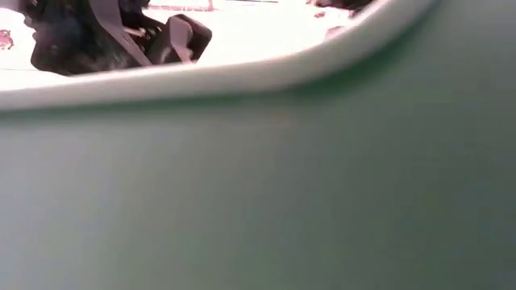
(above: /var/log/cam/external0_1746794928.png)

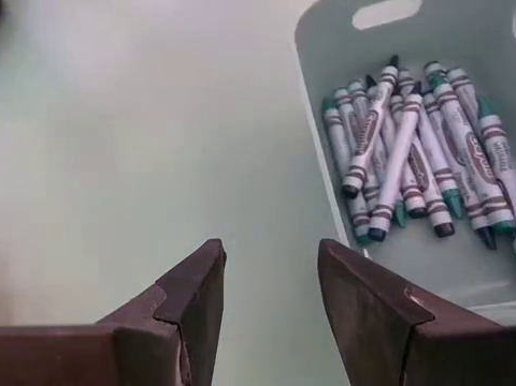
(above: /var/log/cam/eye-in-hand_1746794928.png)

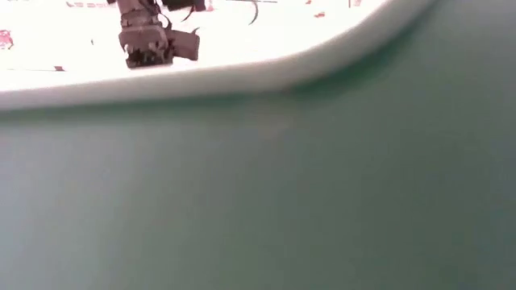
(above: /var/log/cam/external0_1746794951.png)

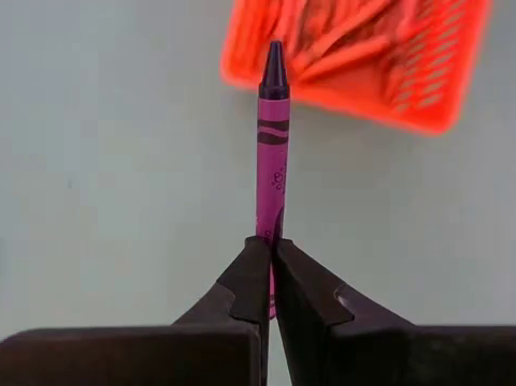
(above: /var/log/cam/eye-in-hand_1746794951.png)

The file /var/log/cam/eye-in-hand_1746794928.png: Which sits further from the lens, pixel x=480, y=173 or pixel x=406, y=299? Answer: pixel x=480, y=173
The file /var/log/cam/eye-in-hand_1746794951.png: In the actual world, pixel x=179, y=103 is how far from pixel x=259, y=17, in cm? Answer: 6.8
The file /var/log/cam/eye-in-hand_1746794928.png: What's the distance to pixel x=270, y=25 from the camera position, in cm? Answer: 26.5
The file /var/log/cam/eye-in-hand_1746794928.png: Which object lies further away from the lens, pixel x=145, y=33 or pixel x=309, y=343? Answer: pixel x=145, y=33
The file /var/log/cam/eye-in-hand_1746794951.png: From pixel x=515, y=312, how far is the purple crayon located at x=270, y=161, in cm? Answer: 22.7
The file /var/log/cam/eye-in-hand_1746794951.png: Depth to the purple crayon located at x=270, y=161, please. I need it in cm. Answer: 8.5
